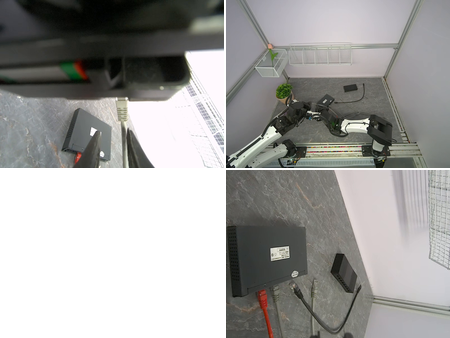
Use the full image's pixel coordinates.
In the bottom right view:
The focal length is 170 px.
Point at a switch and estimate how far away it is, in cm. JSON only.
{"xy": [268, 256], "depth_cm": 29.5}
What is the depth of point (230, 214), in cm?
26.5
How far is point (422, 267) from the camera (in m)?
0.706
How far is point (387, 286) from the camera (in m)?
0.871
